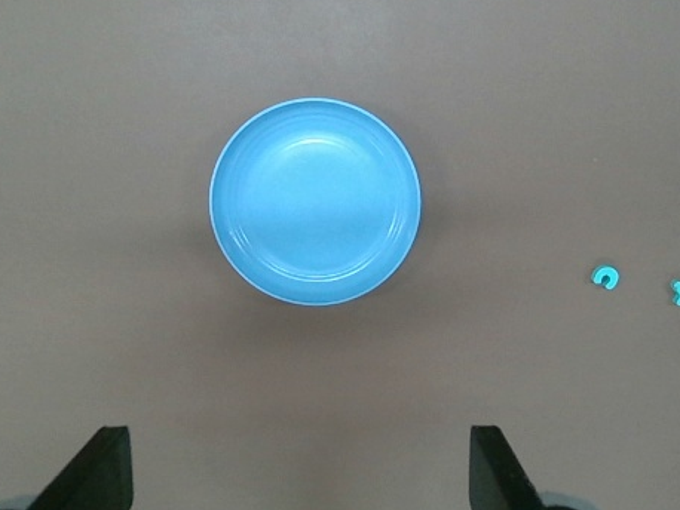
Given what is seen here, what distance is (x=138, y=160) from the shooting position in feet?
1.785

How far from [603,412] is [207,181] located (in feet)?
1.590

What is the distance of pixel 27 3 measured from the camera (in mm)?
504

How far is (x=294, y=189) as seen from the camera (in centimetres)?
54.9

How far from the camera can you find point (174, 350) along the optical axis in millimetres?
596

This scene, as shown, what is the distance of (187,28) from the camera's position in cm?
51.4

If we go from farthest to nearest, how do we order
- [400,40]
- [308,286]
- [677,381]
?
[677,381], [308,286], [400,40]

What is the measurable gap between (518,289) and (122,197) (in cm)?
40.5

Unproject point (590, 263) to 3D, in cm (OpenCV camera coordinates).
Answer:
(25.4, 0.8, 58.5)

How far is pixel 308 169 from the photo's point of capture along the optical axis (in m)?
0.545

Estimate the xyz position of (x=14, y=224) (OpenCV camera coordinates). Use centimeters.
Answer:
(-31.8, -3.0, 55.6)

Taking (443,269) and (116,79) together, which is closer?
(116,79)

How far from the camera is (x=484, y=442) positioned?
0.472ft

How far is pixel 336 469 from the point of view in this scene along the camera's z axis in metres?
0.637

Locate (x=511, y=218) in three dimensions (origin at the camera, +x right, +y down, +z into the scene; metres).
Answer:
(0.170, -0.037, 0.570)

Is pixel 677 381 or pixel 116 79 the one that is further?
pixel 677 381

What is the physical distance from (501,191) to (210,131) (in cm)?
28.8

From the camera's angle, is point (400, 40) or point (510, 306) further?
point (510, 306)

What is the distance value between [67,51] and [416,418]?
503mm

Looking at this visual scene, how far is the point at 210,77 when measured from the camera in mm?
526

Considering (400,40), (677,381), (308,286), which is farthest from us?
(677,381)

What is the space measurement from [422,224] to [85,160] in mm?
331

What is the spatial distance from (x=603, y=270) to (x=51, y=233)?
55.2 centimetres
